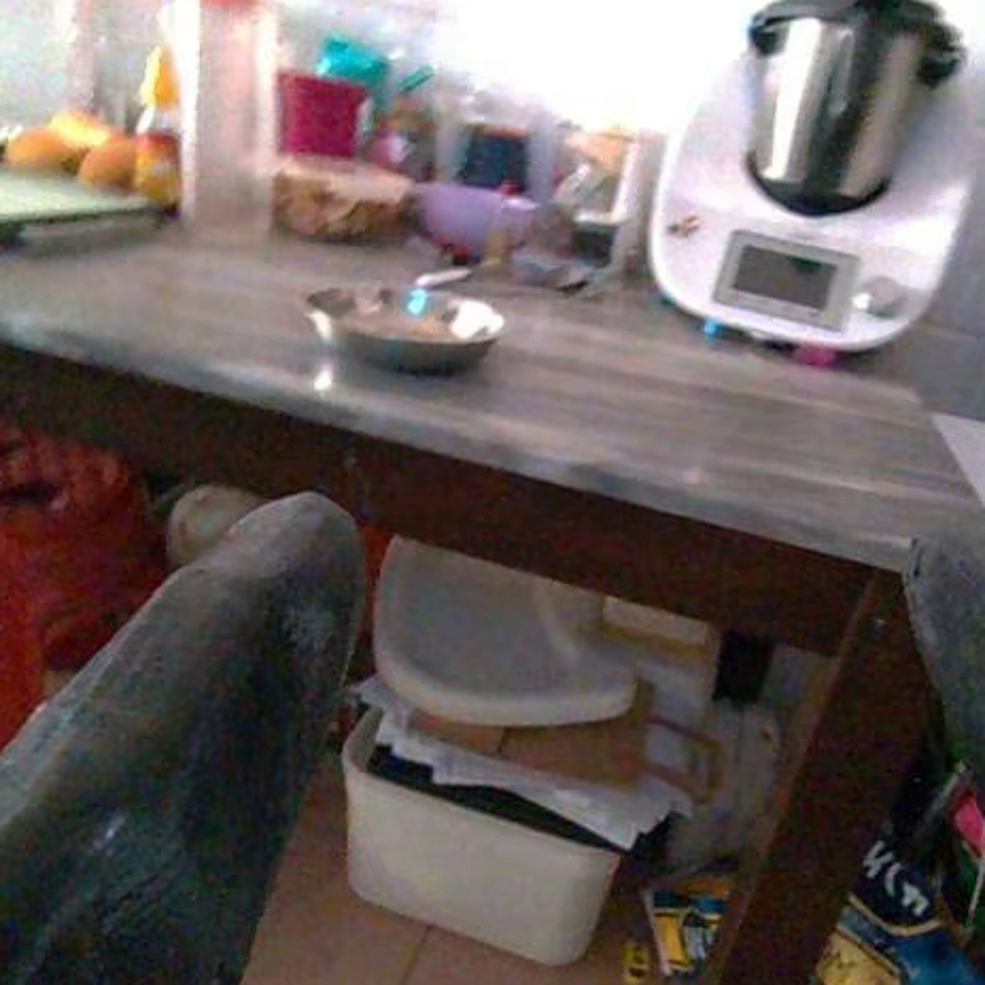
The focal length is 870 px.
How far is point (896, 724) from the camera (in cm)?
48.4
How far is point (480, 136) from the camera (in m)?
1.00
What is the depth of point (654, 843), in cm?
85.5
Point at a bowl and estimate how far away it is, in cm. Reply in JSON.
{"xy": [425, 342], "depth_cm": 51.3}
